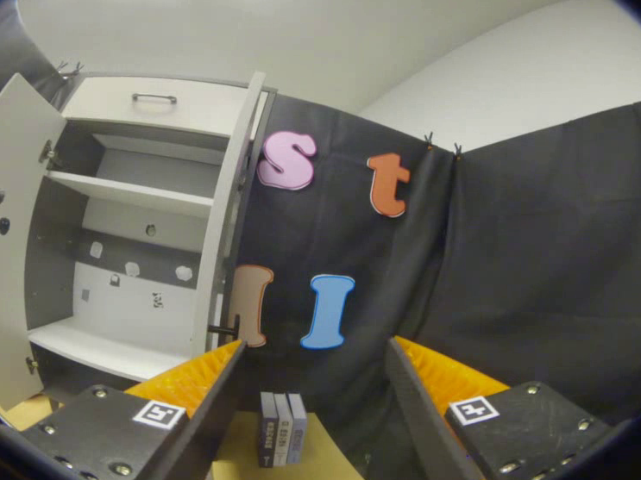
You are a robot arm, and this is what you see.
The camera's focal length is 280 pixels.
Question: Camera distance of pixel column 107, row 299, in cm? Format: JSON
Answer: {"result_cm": 64.2}

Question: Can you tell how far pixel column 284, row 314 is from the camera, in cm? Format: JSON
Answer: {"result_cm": 85.8}

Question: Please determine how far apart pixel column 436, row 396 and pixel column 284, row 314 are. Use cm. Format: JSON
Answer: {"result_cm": 81.8}

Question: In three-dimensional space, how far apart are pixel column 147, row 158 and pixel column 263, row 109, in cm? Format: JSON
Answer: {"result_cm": 43.9}

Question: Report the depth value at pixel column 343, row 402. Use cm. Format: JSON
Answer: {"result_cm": 87.6}

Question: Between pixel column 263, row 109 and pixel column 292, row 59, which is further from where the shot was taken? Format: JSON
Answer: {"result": "pixel column 292, row 59"}

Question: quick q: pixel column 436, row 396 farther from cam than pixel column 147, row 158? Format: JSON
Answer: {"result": false}

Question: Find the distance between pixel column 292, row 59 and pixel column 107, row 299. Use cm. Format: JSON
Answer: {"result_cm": 202.2}

